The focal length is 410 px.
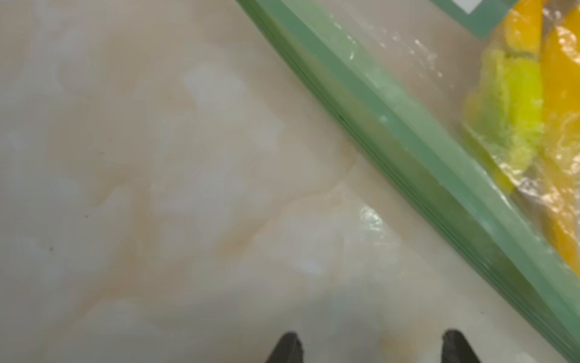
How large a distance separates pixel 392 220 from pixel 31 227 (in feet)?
0.35

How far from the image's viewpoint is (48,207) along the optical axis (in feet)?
0.46

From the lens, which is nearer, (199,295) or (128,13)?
(199,295)

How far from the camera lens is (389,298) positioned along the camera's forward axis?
0.408ft

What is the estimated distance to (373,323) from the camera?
4.85 inches

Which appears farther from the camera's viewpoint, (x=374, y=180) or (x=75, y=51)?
(x=75, y=51)

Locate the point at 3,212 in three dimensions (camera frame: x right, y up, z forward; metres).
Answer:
(-0.081, -0.007, 0.141)

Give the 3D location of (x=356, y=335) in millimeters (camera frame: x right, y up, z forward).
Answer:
(20, -41, 123)

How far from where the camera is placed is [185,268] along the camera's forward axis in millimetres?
132

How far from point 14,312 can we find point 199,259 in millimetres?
48

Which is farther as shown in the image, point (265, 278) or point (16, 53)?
point (16, 53)

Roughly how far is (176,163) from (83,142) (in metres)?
0.03

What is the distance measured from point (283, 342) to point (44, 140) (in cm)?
10.0

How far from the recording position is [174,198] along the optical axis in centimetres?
13.8

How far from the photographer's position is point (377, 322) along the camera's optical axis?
123 mm

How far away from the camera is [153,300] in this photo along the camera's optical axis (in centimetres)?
13.1

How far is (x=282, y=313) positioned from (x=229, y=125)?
0.190 feet

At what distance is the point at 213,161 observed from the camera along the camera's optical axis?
13.9 centimetres

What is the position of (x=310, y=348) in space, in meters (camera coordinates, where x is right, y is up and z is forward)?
(0.007, -0.043, 0.124)

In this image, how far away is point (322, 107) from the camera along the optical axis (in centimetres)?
14.0
